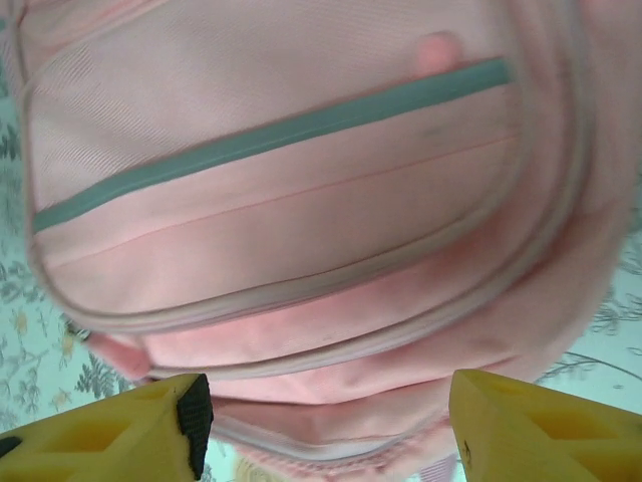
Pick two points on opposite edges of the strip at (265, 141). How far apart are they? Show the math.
Physical span ≈ 20.9 cm
Edges: (34, 215), (506, 65)
Apparent span = sqrt((506 - 34)^2 + (215 - 65)^2) = 495 px
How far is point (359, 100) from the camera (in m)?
0.140
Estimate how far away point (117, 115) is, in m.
0.176
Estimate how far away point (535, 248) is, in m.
0.140
